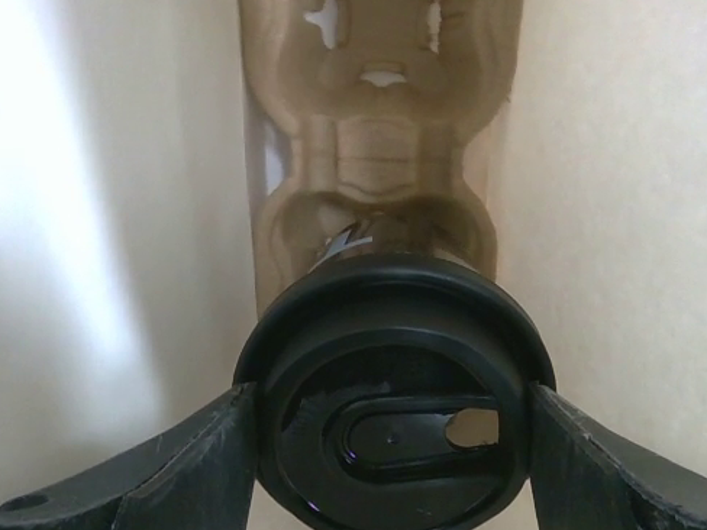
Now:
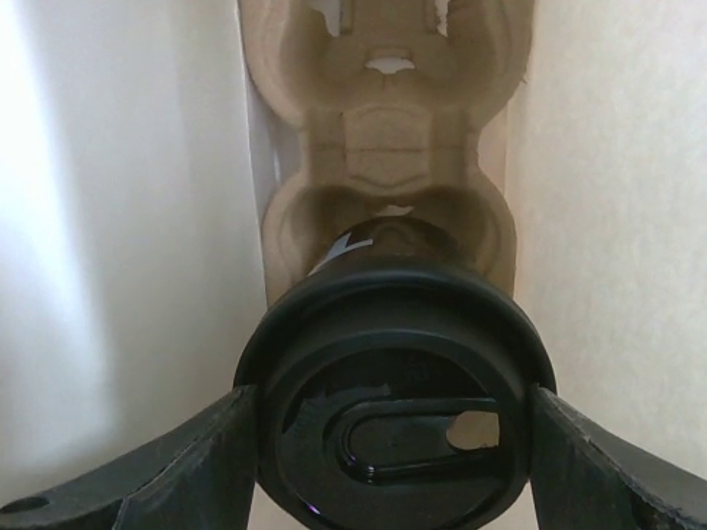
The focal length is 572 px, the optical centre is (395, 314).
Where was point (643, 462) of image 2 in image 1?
on the gripper
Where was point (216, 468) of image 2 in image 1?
on the gripper
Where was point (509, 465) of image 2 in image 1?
on the gripper
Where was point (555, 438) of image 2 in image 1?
on the gripper
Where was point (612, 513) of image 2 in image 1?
on the gripper
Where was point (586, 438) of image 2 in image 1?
on the gripper
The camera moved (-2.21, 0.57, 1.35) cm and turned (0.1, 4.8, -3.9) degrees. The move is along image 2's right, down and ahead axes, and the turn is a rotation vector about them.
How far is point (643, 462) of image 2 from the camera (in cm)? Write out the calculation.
In image 1: it moves with the camera, so can't triangulate
Depth by eye ≈ 8.8 cm
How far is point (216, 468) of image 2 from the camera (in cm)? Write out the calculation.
In image 1: it moves with the camera, so can't triangulate
Depth by eye ≈ 9.0 cm
